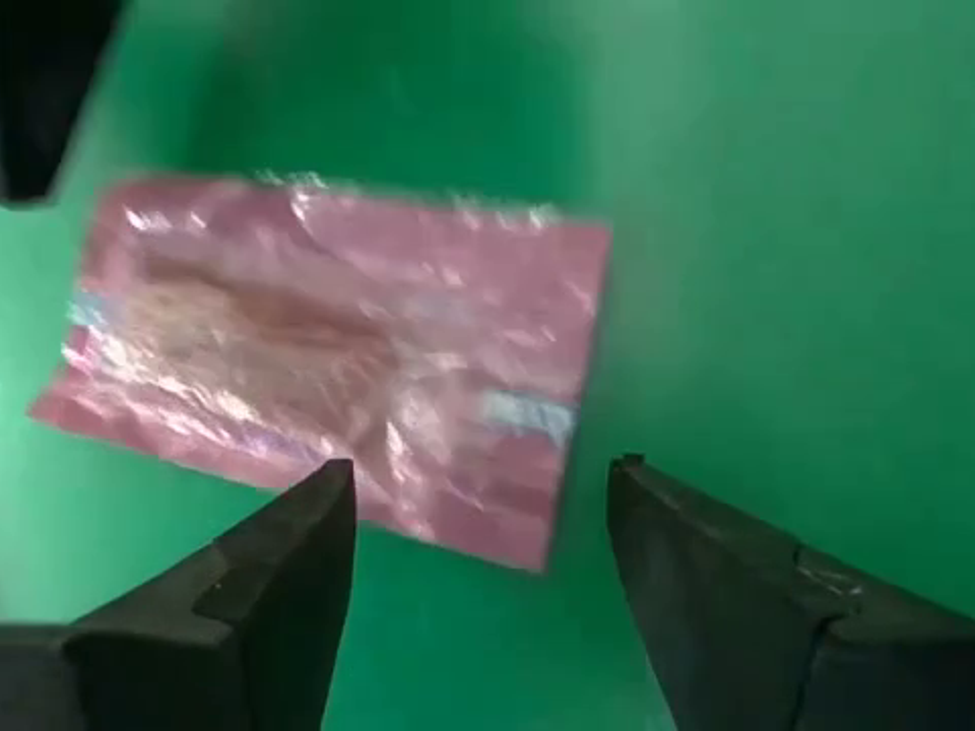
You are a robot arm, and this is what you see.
The arm's lateral step to align the jaws with the pink packet at (317, 323) is 1.2 inches left.
From the lens, the pink packet at (317, 323) is about 5.0 inches away.
Looking through the wrist camera, the vertical separation between the gripper's forward line and the pink packet at (317, 323) is 0.8 inches up.
